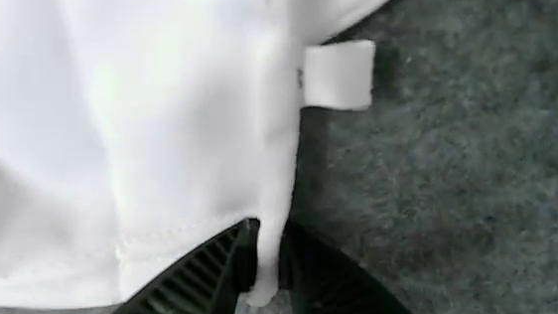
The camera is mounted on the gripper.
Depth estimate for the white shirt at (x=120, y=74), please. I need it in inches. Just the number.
4.4
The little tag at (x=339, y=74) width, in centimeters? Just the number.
1.7
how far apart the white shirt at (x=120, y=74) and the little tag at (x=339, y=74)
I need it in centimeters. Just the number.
5.4
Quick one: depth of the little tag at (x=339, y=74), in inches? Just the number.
4.4
